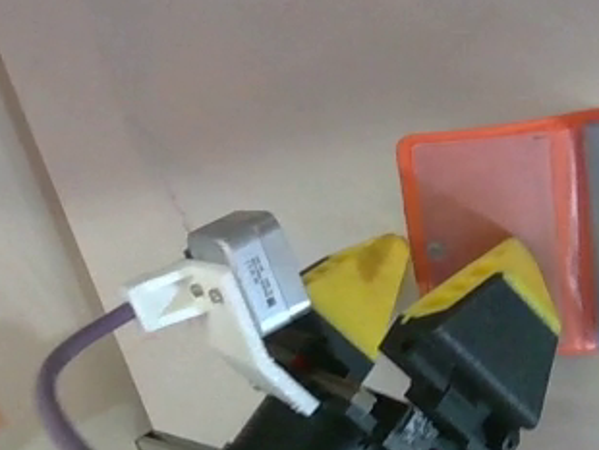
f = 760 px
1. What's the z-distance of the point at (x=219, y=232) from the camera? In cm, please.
28
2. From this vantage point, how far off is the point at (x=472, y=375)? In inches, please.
10
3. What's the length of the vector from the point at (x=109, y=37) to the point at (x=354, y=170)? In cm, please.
23
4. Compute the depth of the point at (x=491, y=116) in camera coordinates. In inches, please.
13
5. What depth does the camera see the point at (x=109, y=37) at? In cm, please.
52
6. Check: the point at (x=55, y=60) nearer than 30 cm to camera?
No
